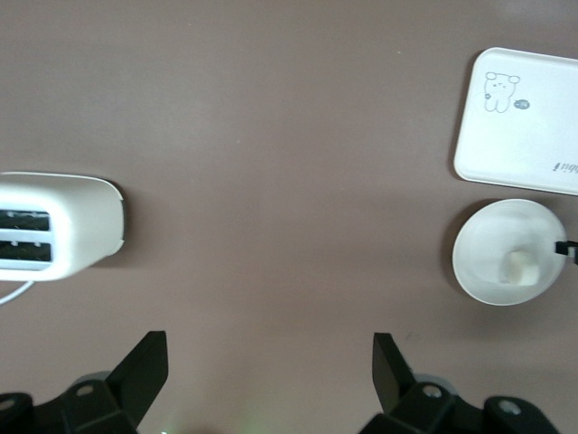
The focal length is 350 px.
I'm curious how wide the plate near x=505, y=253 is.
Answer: 19.4cm
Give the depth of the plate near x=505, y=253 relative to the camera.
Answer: It's roughly 65.0cm from the lens.
